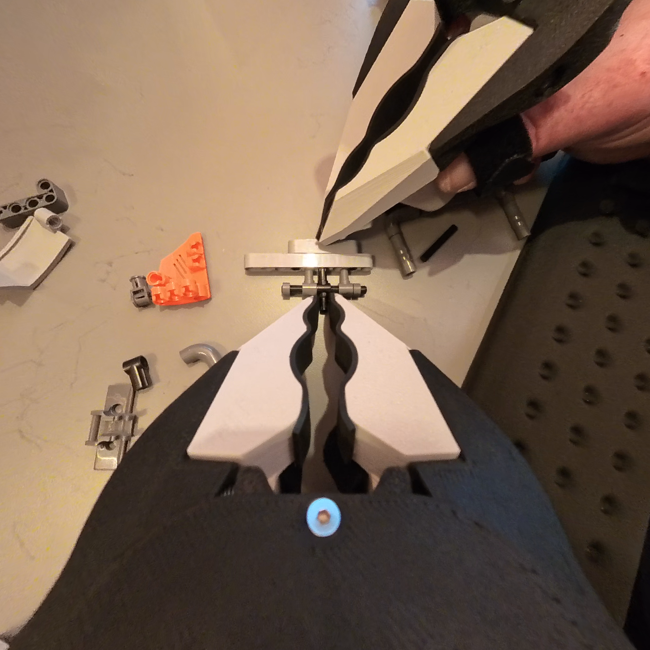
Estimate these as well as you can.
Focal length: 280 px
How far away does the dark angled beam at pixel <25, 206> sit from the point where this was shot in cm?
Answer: Around 14.3 cm.
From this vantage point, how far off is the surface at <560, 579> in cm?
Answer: Around 4.5 cm.
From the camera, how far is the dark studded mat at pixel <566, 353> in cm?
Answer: Around 14.1 cm.
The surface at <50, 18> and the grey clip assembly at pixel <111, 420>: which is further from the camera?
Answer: The surface at <50, 18>.
